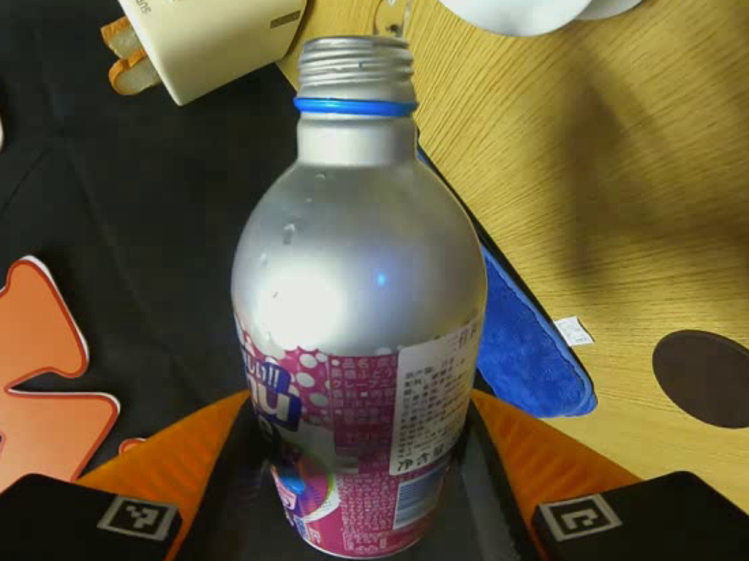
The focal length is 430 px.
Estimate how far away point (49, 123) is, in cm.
36.3
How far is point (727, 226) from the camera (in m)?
0.128
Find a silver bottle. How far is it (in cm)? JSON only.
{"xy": [361, 266], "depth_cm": 8.1}
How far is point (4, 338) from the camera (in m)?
0.347
